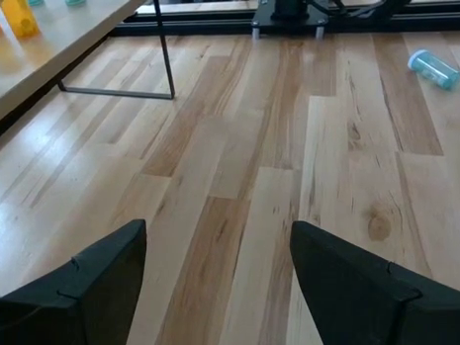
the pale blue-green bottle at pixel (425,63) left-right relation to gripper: Right
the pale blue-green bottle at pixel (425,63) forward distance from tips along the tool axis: 339 millimeters
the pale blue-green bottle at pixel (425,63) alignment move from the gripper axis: Right 284 millimeters; up 58 millimeters
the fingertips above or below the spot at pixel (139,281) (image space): Above
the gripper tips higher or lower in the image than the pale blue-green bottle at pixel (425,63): Lower
